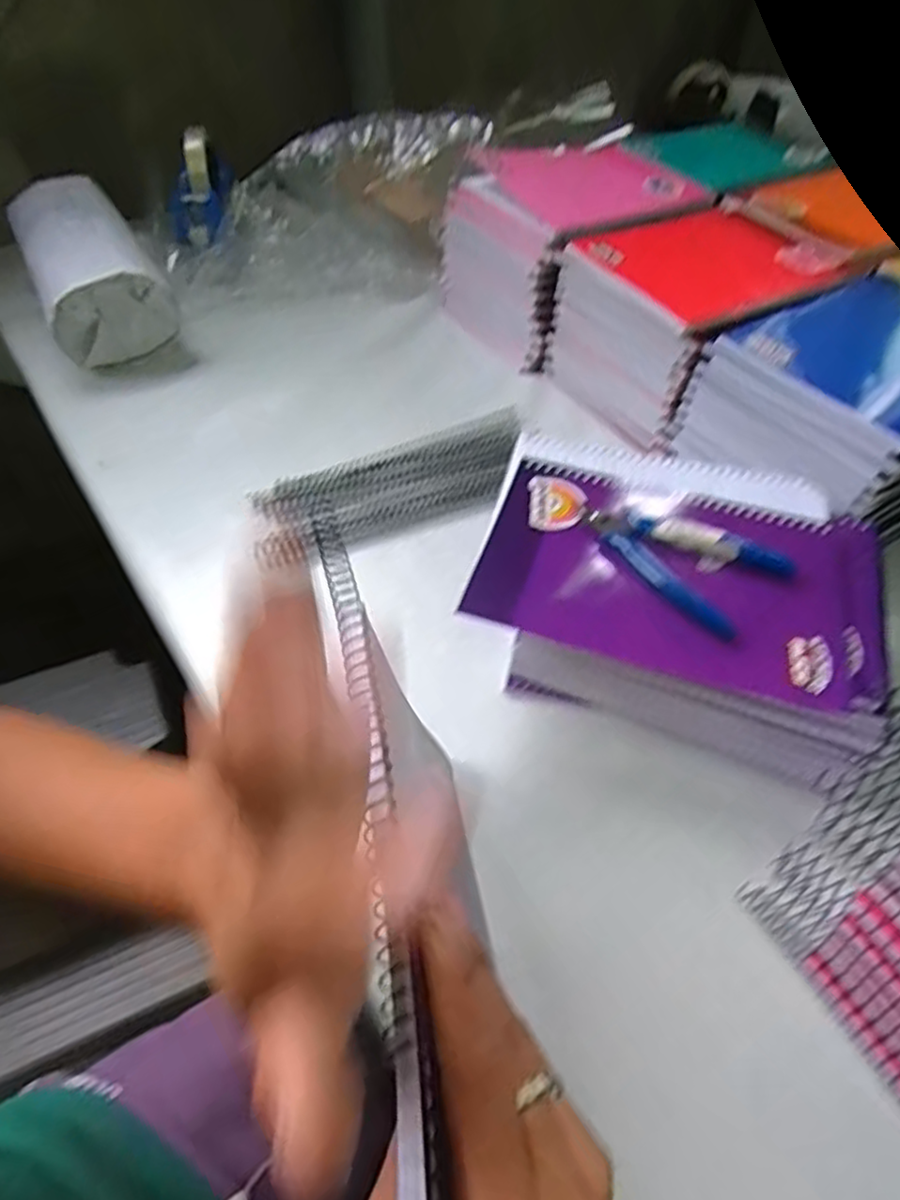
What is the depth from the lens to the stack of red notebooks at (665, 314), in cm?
60.9
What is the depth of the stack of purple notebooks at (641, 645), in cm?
41.9
